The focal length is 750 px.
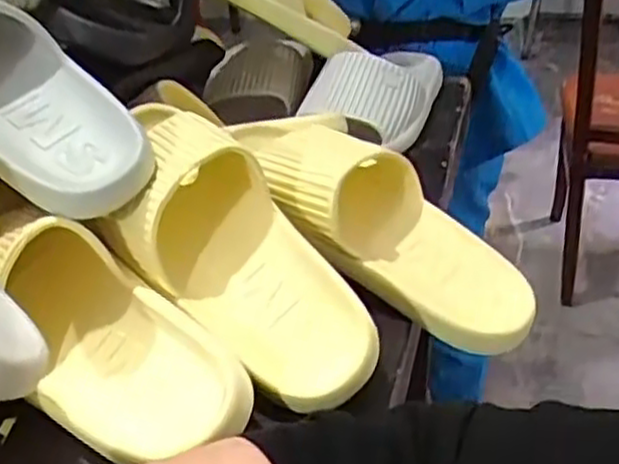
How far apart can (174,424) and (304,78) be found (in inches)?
19.98

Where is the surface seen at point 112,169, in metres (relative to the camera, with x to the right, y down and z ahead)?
(-0.117, -0.037, 0.447)

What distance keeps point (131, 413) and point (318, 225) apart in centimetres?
17.4

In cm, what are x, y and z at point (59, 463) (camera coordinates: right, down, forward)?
(-15.1, 14.0, 45.4)

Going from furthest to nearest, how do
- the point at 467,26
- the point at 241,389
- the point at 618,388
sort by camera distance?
the point at 618,388
the point at 467,26
the point at 241,389

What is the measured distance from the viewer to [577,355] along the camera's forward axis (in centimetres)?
179.3

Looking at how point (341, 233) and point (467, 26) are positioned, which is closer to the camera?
point (341, 233)

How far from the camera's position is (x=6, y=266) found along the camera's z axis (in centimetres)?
44.7

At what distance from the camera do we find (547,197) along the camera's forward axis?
9.004 ft

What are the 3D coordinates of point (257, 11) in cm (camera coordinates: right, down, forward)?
(-4.7, -20.0, 67.9)

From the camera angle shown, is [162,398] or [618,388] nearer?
[162,398]

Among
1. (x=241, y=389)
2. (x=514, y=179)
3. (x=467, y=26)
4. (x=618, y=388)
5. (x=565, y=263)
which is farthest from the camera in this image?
(x=514, y=179)

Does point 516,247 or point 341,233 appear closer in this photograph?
point 341,233

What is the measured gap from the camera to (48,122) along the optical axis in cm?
47.6

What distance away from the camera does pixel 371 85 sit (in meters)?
0.765

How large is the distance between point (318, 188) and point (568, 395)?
144.3 cm

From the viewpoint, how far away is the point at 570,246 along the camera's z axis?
211.5 centimetres

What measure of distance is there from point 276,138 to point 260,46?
0.636ft

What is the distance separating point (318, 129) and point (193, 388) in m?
0.251

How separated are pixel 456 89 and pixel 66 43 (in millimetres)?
446

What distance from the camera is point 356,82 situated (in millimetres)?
787

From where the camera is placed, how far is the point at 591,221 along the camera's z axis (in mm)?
2166

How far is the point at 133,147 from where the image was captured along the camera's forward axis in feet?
1.513
